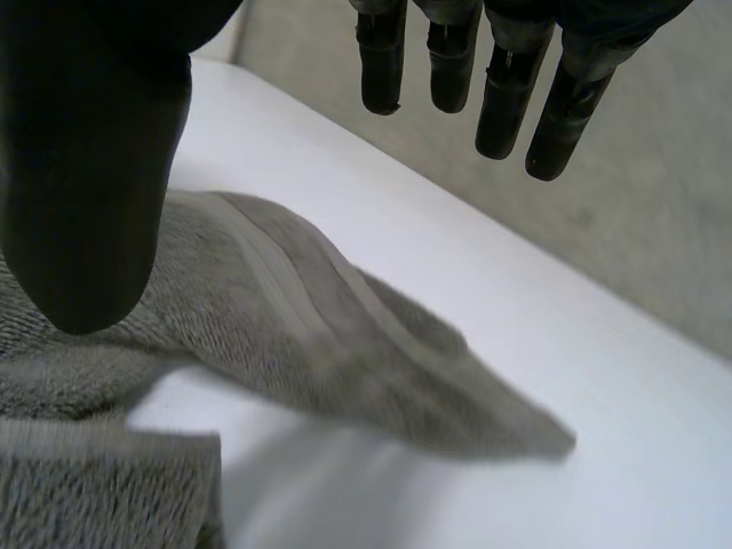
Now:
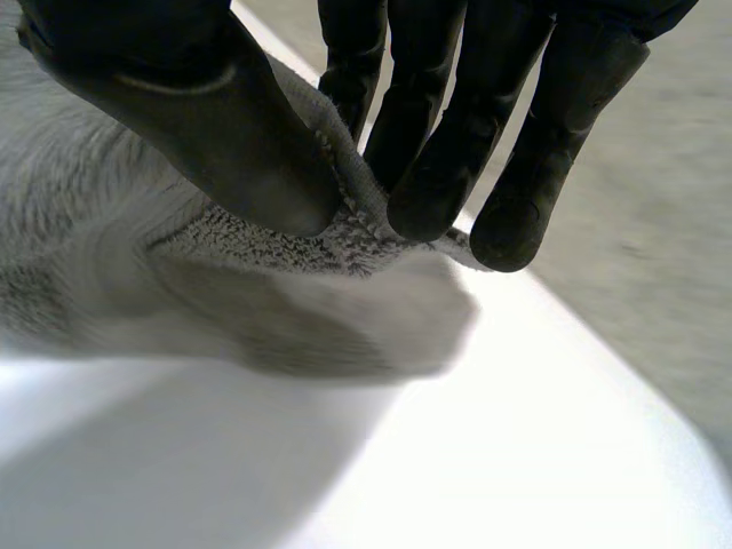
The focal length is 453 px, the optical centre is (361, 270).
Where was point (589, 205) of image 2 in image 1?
[693, 240]
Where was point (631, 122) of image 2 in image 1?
[721, 157]
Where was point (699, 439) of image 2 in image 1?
out of view
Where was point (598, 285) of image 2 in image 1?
[721, 316]
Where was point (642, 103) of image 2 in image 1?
[728, 137]
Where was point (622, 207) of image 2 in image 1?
[730, 237]
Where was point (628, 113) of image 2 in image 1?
[715, 149]
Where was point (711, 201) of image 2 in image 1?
out of view
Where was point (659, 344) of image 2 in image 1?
out of view
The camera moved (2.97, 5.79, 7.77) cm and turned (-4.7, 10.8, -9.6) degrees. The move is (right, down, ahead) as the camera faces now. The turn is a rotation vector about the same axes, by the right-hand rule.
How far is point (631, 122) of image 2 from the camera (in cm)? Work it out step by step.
Match in image 1: (721, 157)
Lens distortion: small
With the camera's turn undone = (721, 157) rotated by (4.7, -10.8, 9.6) degrees = (618, 182)
Disparity in y = 182 - 122 = 60 px
Pixels from centre = 182 - 270 = -88 px
Depth = (focal length * move down - pixels from centre * move ahead) / disparity = (453 * 5.79 - (-88) * 7.77) / 60 = (2622.87 - (-683.76)) / 60 = 3306.63 / 60 = 55.1 cm
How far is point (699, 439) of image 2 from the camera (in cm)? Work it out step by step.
Match in image 1: out of view, so can't triangulate
Depth by eye ≈ 55.9 cm
